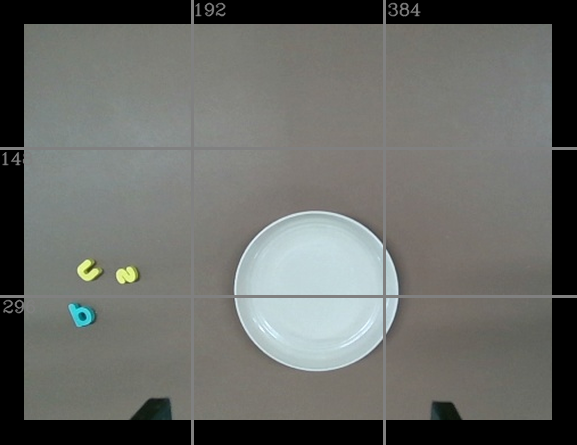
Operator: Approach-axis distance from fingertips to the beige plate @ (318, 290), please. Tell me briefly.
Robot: About 38.6 centimeters.
